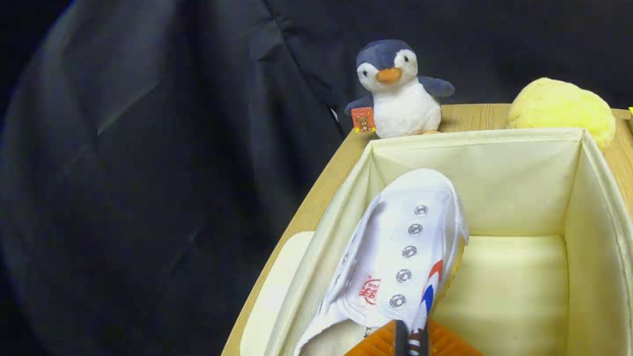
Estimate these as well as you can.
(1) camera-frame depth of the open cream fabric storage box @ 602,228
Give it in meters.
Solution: Estimated at 0.107m.
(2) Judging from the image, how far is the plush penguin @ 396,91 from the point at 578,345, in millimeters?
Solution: ~452mm
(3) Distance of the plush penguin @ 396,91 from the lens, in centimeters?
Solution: The camera is 43.6cm from the plush penguin @ 396,91.
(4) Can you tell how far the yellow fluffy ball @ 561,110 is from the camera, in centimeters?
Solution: About 26.1cm from the camera.
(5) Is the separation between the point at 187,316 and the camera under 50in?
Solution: Yes.
